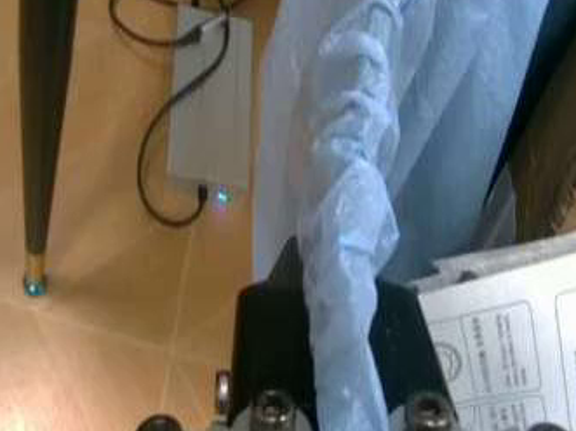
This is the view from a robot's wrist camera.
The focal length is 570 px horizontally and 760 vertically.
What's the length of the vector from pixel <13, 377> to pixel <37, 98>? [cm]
36.7
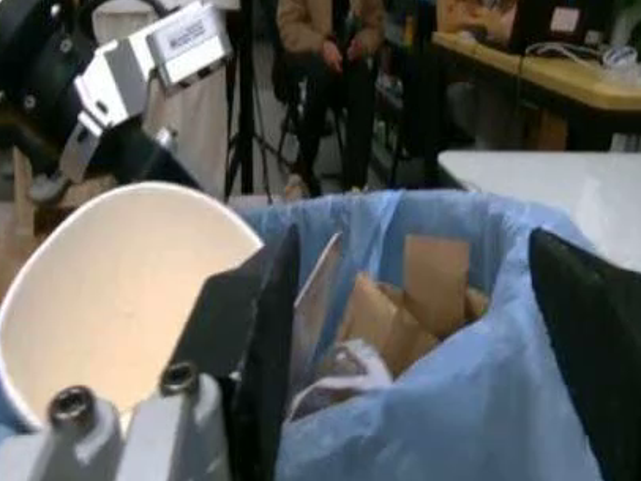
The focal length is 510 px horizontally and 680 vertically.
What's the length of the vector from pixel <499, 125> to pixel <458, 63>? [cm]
28.7
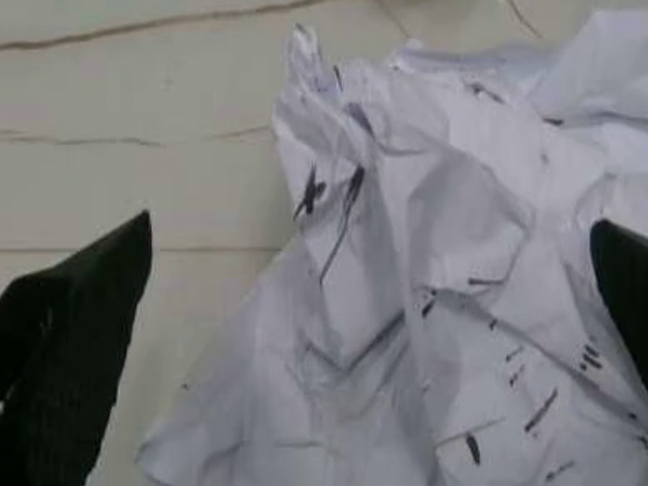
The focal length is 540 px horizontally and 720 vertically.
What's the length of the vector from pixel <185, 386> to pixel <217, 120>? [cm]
8.9
